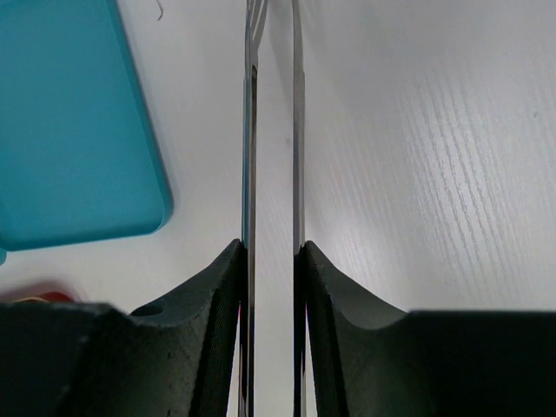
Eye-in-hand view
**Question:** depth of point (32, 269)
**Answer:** 31.1 cm.

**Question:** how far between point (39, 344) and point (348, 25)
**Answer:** 21.5 cm.

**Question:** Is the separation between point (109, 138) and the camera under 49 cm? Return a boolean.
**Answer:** True

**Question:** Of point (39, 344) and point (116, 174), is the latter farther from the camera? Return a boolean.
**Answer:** True

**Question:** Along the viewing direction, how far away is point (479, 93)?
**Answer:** 19.4 cm.

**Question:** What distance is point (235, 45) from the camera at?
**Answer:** 21.5 cm.

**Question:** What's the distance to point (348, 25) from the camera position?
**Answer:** 19.8 cm.

